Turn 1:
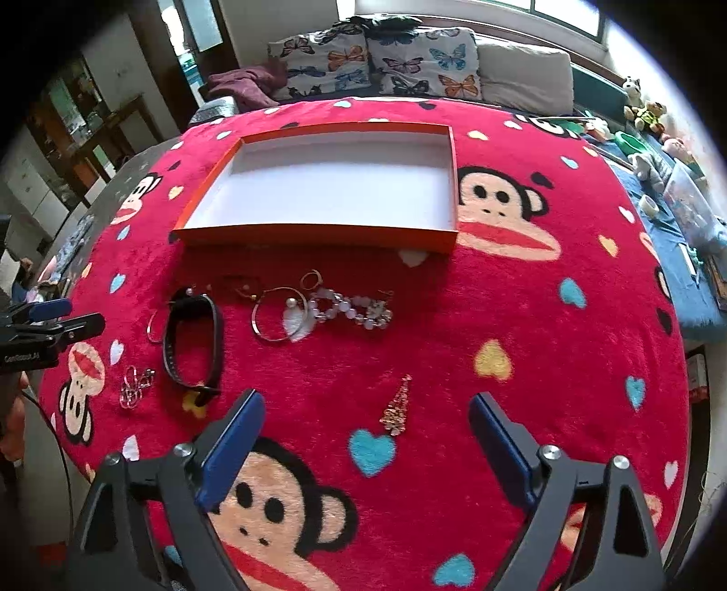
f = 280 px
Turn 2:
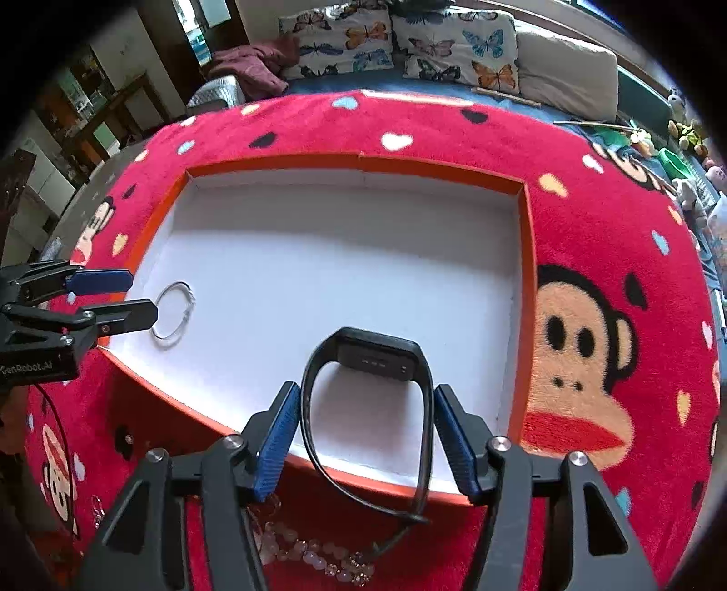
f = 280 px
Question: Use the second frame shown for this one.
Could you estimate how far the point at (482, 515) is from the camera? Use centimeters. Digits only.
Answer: 11.2

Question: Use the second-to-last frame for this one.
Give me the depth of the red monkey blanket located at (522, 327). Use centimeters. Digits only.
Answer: 19.3

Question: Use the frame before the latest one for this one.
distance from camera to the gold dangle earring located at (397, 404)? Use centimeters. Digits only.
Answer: 18.0

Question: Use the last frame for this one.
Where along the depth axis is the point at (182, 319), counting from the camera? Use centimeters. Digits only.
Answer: 17.5

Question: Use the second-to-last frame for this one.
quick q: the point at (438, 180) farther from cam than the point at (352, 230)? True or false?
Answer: True

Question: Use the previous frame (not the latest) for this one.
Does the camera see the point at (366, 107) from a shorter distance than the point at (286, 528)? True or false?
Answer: False

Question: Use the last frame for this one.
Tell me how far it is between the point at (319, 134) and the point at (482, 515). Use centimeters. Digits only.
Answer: 33.6

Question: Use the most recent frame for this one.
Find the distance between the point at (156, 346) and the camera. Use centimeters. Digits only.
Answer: 17.1

